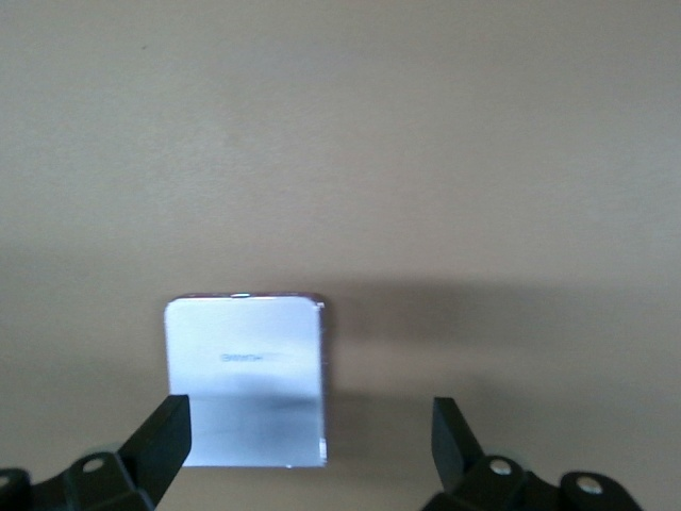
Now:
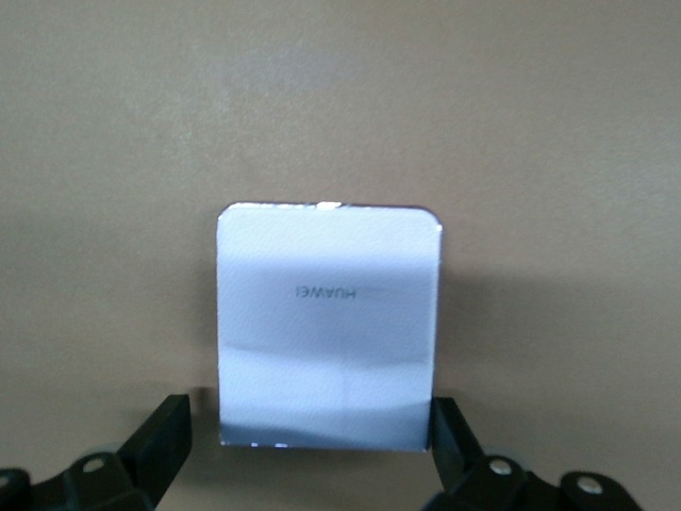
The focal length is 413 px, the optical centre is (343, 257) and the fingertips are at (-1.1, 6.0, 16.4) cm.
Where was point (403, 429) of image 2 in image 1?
[305, 452]
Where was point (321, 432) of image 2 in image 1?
[248, 455]
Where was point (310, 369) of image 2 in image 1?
[236, 411]
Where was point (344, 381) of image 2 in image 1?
[259, 419]
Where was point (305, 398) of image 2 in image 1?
[234, 432]
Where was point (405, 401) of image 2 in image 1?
[304, 432]
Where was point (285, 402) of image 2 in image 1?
[220, 435]
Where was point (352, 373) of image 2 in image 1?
[264, 412]
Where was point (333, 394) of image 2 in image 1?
[253, 428]
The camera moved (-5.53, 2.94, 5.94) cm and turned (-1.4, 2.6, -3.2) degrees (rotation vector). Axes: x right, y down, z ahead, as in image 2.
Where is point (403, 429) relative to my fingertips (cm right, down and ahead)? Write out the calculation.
Same point in image 1: (305, 452)
Lens distortion: small
Corrected for the turn = (305, 452) rotated by (1.4, -2.6, 3.2) degrees = (276, 438)
Shift in x = 276 − 403 = -127 px
Pixels from centre = 276 − 343 = -67 px
Depth = (focal length × move right − pixels from centre × move ahead) ÷ shift = (413 × (-5.53) − (-67) × 5.94) ÷ (-127) = (-2283.89 − (-397.98)) ÷ (-127) = -1885.91 ÷ (-127) = 14.8 cm
Right of the camera = (x − centre x) × depth ÷ focal length = (403 − 343) × 14.8 ÷ 413 = 2.2 cm
Down from the camera = (y − centre y) × depth ÷ focal length = (429 − 257) × 14.8 ÷ 413 = 6.2 cm
From the fingertips = (right, down, depth) − fingertips = (2.2, 6.2, 14.8) − (-1.1, 6.0, 16.4) = (3.3, 0.2, -1.6) cm
Is that point where the fingertips would close? maybe
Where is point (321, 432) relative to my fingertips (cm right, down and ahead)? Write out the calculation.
Same point in image 1: (248, 455)
Lens distortion: small
Corrected for the turn = (248, 455) rotated by (1.4, -2.6, 3.2) degrees = (219, 439)
Shift in x = 219 − 321 = -102 px
Pixels from centre = 219 − 343 = -124 px
Depth = (focal length × move right − pixels from centre × move ahead) ÷ shift = (413 × (-5.53) − (-124) × 5.94) ÷ (-102) = (-2283.89 − (-736.56)) ÷ (-102) = -1547.33 ÷ (-102) = 15.2 cm
Right of the camera = (x − centre x) × depth ÷ focal length = (321 − 343) × 15.2 ÷ 413 = -0.8 cm
Down from the camera = (y − centre y) × depth ÷ focal length = (432 − 257) × 15.2 ÷ 413 = 6.4 cm
From the fingertips = (right, down, depth) − fingertips = (-0.8, 6.4, 15.2) − (-1.1, 6.0, 16.4) = (0.3, 0.4, -1.2) cm
Is that point where the fingertips would close? yes
